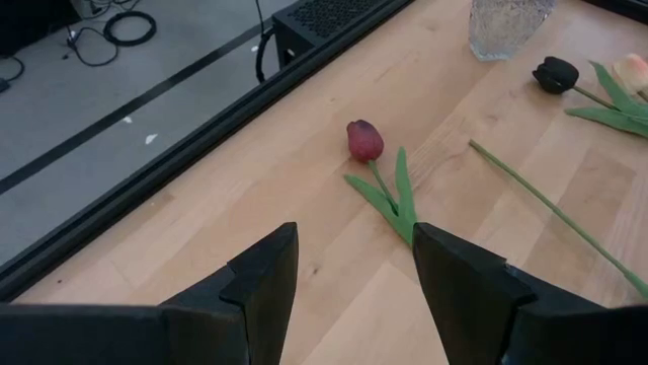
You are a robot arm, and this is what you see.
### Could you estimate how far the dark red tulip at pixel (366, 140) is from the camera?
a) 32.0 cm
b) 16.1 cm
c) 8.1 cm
a) 32.0 cm

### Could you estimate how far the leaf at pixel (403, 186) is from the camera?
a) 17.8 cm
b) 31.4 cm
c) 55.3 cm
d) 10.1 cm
b) 31.4 cm

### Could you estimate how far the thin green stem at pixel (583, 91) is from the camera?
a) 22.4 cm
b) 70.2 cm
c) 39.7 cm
c) 39.7 cm

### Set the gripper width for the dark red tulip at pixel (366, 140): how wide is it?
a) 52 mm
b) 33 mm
b) 33 mm

